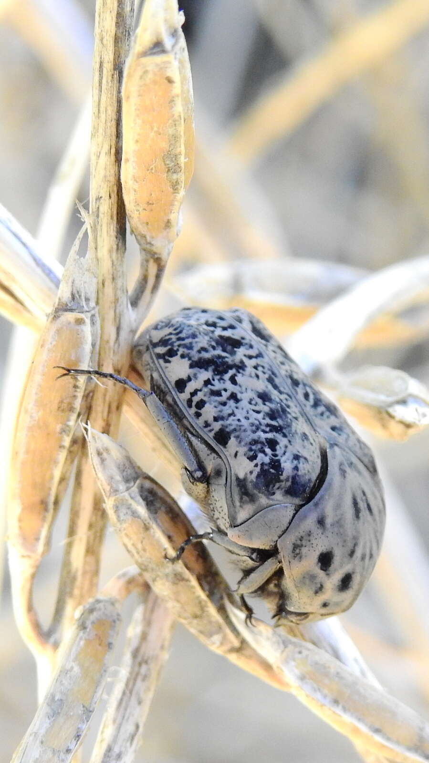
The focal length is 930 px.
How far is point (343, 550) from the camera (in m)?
0.055
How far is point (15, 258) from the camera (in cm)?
4.6
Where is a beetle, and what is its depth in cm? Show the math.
Pixel: (263, 458)
Edge pixels: (172, 314), (352, 603)
Apparent size = √((352 − 172)² + (603 − 314)²) = 340 px
Real size ≈ 2.0 cm
Distance from the camera = focal length × real size / apparent size = 930 × 2.0 / 340 = 5.5 cm
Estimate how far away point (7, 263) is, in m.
0.045
